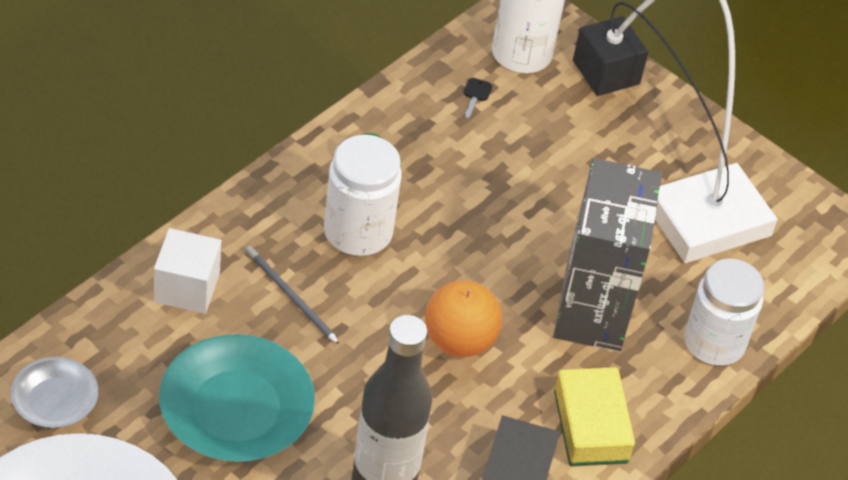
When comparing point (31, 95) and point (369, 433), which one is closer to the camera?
point (369, 433)

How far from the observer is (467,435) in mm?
2049

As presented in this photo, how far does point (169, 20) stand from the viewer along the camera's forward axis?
3395mm

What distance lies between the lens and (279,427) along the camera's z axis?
202.3 cm

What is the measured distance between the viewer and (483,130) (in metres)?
2.299

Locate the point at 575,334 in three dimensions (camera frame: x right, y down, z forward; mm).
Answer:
(146, 91, 2121)

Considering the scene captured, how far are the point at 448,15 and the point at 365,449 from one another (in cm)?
162.8

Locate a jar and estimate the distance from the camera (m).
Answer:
(362,195), 2.101 m

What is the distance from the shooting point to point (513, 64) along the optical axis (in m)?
2.345

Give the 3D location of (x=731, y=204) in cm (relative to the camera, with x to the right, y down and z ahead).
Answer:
(31.1, -3.6, 222.8)

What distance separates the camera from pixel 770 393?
3053 mm

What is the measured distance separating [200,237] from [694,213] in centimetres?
49.9

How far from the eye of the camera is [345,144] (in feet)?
6.942

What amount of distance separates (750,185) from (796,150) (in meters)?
1.135

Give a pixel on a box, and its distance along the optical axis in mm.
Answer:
(608, 254), 2025 mm

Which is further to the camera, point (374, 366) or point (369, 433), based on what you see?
point (374, 366)

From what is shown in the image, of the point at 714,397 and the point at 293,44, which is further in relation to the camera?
the point at 293,44

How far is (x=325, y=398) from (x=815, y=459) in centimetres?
112.9

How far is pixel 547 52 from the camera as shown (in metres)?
2.341
